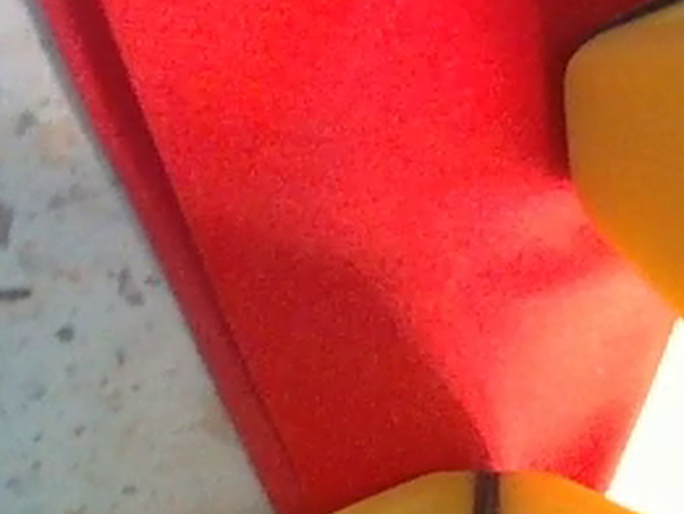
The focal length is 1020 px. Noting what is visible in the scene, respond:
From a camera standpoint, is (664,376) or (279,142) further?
(664,376)

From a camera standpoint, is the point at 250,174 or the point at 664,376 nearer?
the point at 250,174

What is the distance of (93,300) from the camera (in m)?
0.078

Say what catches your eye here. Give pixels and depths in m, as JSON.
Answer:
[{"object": "red paper sheet", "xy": [391, 51], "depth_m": 0.078}]

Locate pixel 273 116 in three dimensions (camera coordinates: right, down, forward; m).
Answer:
(-0.005, -0.011, 0.076)

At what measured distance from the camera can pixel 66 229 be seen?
0.075m

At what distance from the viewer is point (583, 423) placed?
0.318 feet

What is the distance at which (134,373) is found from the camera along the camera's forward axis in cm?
8.0

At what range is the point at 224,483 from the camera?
3.39 inches

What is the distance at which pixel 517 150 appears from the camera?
8.5 centimetres

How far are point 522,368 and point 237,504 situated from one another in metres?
0.027

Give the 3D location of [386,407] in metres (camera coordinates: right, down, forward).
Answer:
(0.004, 0.013, 0.089)

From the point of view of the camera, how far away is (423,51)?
7.9cm

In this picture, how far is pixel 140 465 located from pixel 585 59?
4.7 cm

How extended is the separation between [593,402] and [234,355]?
0.036 meters

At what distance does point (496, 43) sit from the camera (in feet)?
0.265

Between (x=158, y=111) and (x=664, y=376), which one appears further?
(x=664, y=376)
